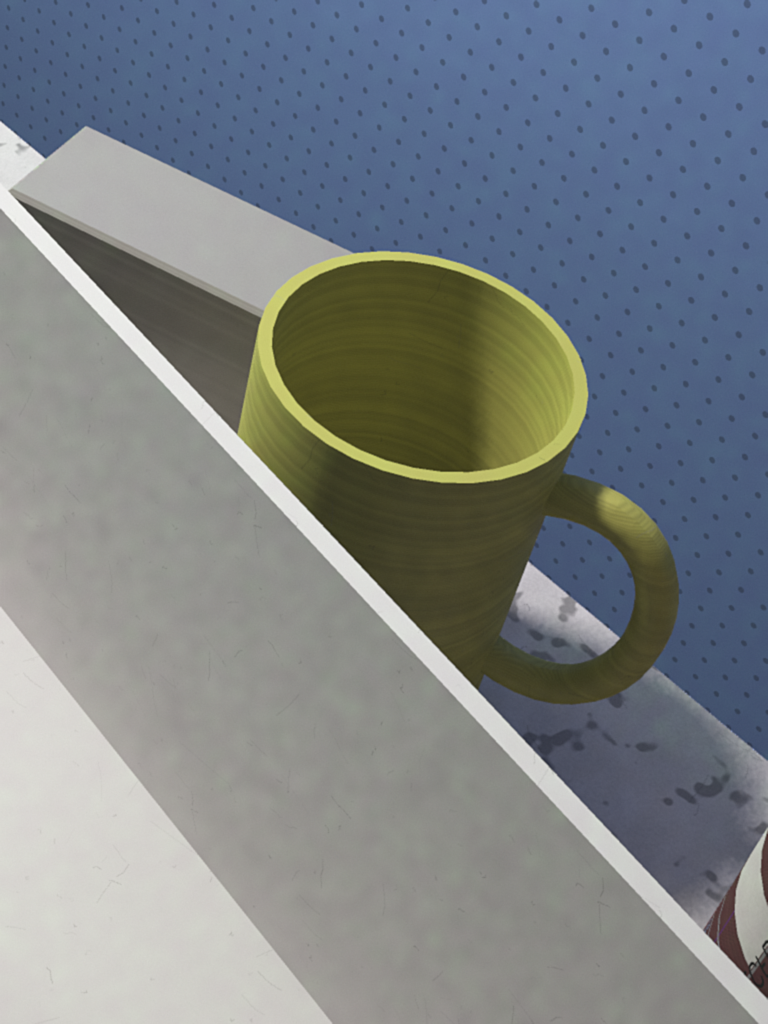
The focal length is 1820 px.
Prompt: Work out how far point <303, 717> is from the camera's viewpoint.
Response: 35 cm.

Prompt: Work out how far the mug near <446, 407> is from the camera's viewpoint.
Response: 45 cm.

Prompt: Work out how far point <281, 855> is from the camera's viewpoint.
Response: 38 cm.

